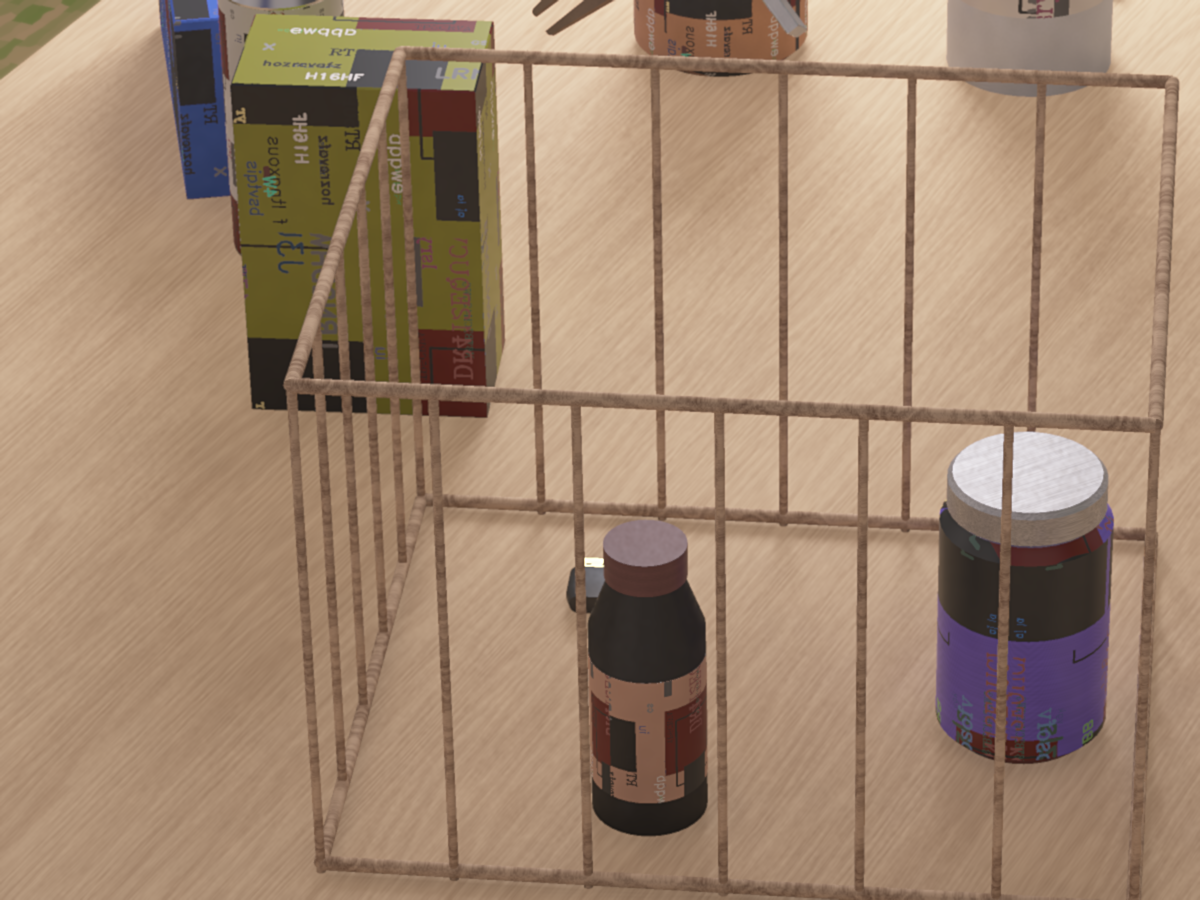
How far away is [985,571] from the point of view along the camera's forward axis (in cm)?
179.4

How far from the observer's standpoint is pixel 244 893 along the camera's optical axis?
178.4 centimetres

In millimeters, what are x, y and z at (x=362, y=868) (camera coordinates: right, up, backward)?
(-85, -150, -1789)

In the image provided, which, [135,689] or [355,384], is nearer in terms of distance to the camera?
[355,384]

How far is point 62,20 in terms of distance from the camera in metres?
3.851

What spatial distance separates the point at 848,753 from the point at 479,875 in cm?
15.5

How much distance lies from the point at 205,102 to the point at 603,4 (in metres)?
0.233

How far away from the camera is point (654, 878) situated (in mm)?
1778

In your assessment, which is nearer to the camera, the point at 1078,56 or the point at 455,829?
the point at 455,829

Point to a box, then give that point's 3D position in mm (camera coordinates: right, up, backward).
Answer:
(304, 181), at (-118, 107, -2001)

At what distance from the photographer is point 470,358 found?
80.22 inches

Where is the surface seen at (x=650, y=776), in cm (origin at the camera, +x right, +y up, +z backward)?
(1.8, -11.7, -179.4)

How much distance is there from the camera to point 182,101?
218.6 centimetres

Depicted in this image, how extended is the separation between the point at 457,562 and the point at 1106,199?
395 millimetres

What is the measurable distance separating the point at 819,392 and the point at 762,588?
5.79 inches

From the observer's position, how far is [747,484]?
2.007 m

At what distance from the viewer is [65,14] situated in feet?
12.663

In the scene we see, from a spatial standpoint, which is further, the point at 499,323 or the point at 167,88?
the point at 167,88
